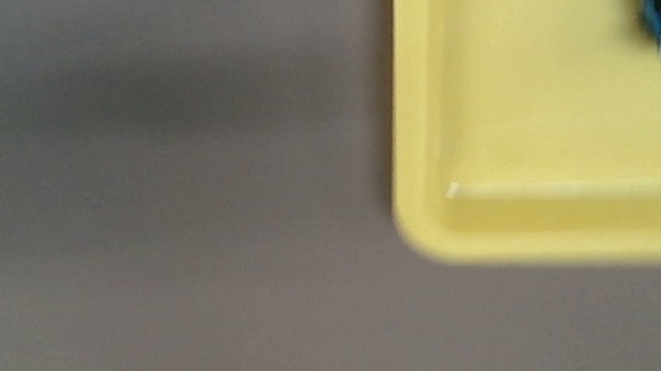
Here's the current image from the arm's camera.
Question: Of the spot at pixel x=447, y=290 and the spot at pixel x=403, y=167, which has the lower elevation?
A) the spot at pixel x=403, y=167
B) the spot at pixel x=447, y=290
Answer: B

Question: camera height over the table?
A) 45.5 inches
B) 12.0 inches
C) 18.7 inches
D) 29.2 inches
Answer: B

